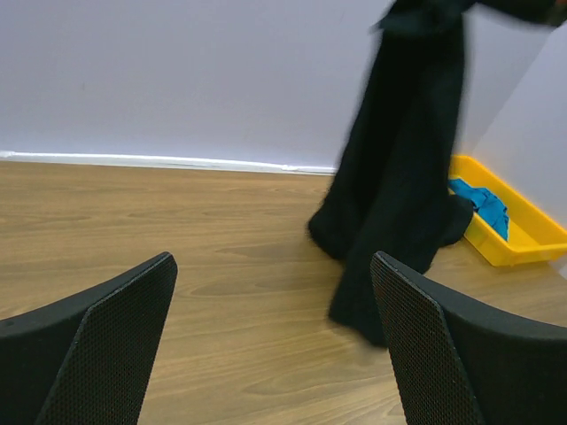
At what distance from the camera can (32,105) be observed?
58.1 cm

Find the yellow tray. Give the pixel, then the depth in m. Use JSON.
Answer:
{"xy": [524, 248], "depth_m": 0.687}

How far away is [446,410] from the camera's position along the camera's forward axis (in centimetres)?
8.2

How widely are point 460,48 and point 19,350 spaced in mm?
410

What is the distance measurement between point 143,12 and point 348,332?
0.582 m

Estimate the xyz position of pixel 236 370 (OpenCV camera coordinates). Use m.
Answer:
(-0.059, 0.181, 0.407)

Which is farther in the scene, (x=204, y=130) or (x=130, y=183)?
(x=204, y=130)

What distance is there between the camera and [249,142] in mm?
760

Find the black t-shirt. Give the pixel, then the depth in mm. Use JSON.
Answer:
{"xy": [398, 176], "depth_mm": 426}

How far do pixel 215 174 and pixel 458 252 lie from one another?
0.527 m

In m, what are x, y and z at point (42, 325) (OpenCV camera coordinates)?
(-0.052, 0.023, 0.073)

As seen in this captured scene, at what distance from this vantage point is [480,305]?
89 millimetres

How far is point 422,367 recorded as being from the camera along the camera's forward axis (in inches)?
3.74

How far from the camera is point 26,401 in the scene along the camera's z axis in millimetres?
67

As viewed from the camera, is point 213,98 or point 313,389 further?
point 213,98

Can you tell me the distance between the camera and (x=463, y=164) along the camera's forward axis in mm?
993

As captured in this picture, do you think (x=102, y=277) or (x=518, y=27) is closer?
(x=102, y=277)

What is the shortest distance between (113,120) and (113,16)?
0.583 ft

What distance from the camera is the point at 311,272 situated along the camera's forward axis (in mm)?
566
